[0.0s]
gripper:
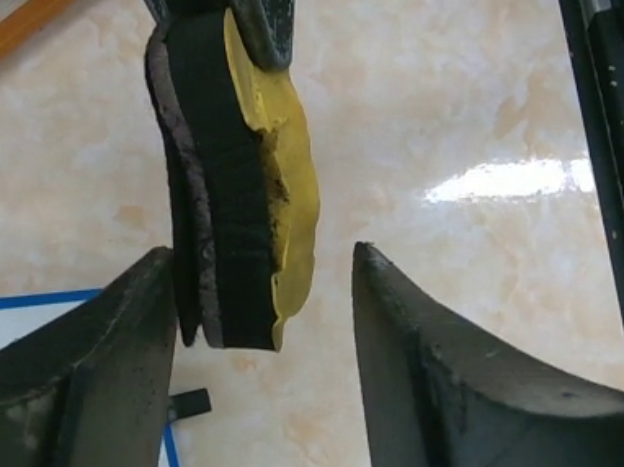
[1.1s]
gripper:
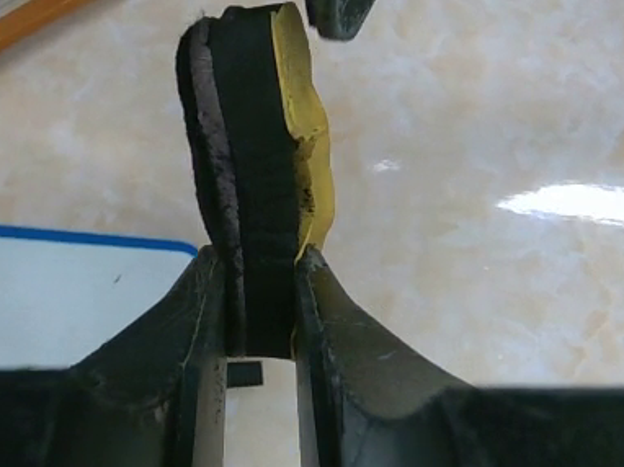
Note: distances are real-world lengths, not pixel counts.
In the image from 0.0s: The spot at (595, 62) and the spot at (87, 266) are 338 millimeters apart.
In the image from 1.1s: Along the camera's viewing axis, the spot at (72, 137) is 396 millimeters out.
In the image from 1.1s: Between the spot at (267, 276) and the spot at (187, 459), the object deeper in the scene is the spot at (267, 276).
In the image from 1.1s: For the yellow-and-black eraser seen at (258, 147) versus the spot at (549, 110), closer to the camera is the yellow-and-black eraser seen at (258, 147).
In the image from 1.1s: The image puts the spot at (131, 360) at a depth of 83 millimeters.
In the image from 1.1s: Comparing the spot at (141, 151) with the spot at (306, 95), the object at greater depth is the spot at (141, 151).
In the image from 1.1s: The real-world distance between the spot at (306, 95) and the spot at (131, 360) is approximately 60 millimeters.
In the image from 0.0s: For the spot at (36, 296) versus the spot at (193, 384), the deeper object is the spot at (193, 384).
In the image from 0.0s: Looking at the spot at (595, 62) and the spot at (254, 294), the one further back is the spot at (595, 62).
